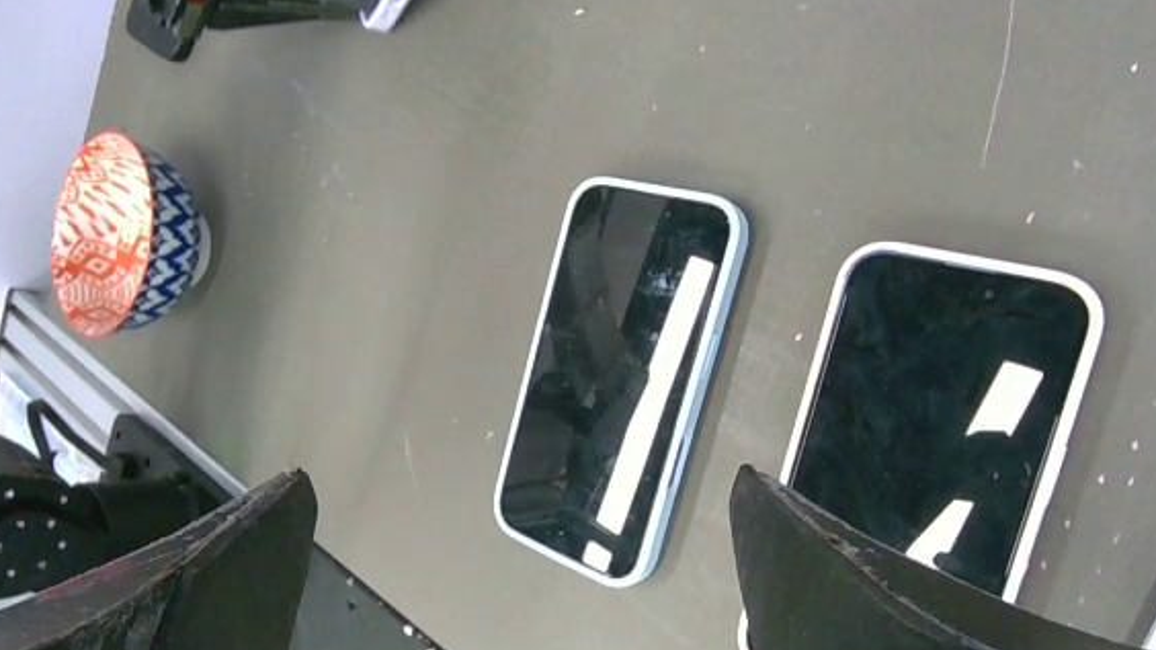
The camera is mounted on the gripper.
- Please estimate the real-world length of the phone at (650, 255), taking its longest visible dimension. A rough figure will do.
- About 15 centimetres.
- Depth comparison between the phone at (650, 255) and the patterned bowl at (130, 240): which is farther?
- The patterned bowl.
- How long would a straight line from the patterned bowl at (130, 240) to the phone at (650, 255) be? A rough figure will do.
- About 31 centimetres.
